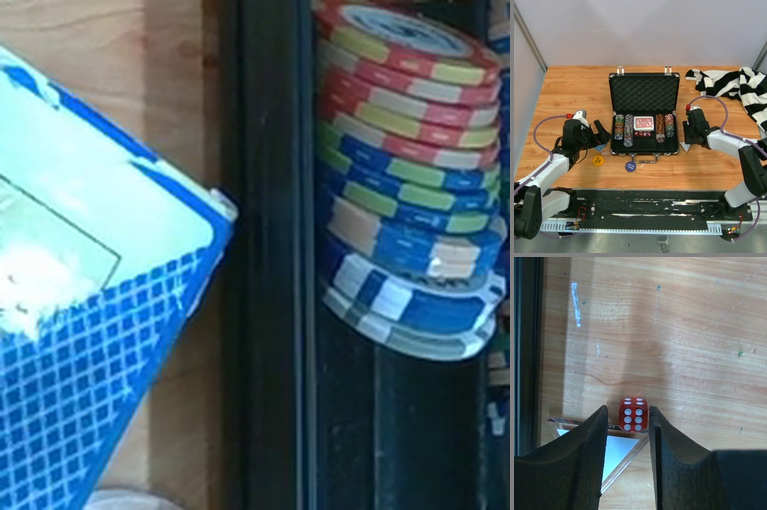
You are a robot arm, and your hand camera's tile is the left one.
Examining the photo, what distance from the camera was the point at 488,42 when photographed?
22.3 centimetres

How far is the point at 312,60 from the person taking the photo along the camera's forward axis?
20.1 centimetres

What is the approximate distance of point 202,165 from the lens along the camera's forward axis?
218 millimetres

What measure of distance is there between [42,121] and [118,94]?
34mm

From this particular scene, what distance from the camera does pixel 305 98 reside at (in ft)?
0.618

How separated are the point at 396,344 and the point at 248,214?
0.119 ft

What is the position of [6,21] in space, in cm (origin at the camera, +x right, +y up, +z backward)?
(-4.7, 4.4, -19.5)

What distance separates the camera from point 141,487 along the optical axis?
211 millimetres

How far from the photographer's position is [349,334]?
0.732ft

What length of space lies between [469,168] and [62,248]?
7.7cm

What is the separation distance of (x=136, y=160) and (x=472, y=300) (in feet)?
0.220

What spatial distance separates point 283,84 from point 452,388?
0.258 ft

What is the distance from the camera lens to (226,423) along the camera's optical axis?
209 mm

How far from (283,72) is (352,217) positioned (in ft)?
0.095

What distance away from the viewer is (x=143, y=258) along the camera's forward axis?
187 millimetres

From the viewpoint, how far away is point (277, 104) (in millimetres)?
191

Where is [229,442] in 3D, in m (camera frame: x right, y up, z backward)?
(-0.005, -0.037, -0.208)

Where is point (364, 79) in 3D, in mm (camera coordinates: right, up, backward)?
(19, 32, -194)
